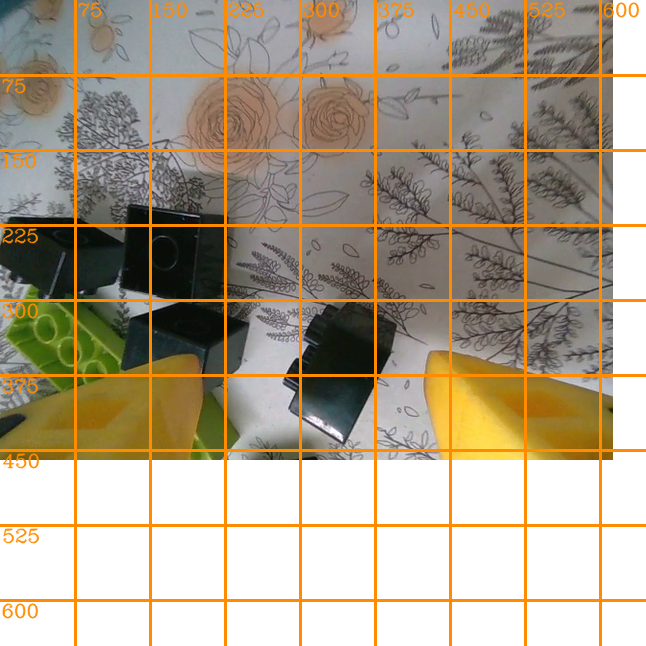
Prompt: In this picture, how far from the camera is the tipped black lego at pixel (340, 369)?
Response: Roughly 0.106 m from the viewpoint.

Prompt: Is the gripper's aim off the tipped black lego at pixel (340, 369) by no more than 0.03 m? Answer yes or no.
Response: Yes

